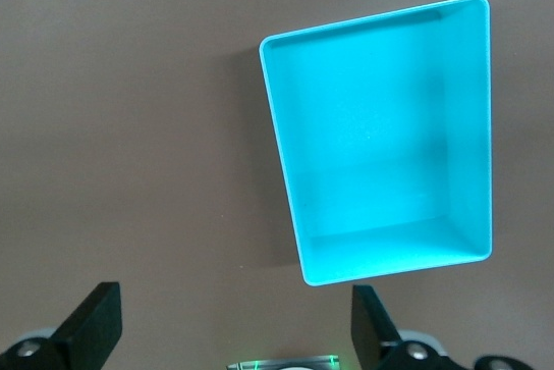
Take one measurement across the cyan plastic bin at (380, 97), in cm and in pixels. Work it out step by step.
Real span ≈ 32.3 cm
Edges: (372, 16), (417, 268)
Apparent span = √((417 - 372)² + (268 - 16)²) = 256 px
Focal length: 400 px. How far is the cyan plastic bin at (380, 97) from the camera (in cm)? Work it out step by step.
Depth = focal length × real span / apparent span = 400 × 32.3 / 256 = 50.5 cm
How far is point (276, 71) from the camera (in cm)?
52.6
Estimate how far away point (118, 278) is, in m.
0.64
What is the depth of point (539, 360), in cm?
66.9
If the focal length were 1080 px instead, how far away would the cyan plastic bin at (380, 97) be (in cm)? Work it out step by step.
Depth = focal length × real span / apparent span = 1080 × 32.3 / 256 = 136.3 cm
